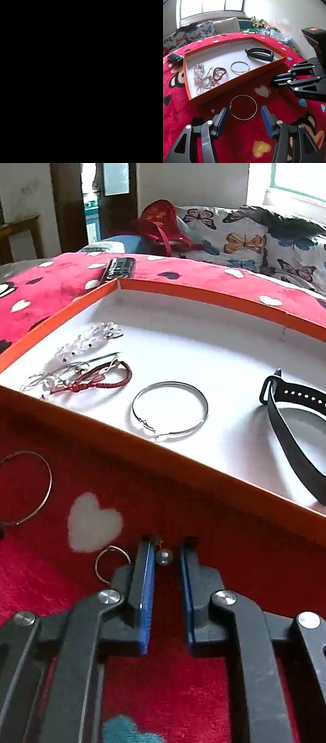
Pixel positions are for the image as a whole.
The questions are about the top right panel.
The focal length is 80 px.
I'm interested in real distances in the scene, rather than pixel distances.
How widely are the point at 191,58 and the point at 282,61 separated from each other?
30.3cm

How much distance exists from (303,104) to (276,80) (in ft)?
0.327

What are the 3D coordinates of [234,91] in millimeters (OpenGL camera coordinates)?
(-21, -19, -153)

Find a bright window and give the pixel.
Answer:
(211, 7)

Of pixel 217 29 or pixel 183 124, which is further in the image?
pixel 217 29

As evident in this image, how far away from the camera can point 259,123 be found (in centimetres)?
11.4

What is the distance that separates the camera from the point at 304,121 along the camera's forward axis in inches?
4.54

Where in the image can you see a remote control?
[175,58]

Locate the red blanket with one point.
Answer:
(175, 119)

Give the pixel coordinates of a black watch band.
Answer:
(259,54)

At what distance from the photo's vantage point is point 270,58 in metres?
0.222

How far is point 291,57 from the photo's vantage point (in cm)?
30.5

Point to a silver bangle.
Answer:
[239,67]

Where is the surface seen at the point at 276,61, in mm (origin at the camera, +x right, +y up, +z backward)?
(86, 56, -193)

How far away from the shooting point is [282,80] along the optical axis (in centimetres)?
15.0

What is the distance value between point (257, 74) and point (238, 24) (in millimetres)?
1854

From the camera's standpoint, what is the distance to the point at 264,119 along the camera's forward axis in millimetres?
95

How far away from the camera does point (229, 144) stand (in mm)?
87

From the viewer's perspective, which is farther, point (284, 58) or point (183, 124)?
point (284, 58)

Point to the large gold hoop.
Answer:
[243, 107]

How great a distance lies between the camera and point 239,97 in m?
0.145

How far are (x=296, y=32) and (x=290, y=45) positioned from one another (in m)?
0.371
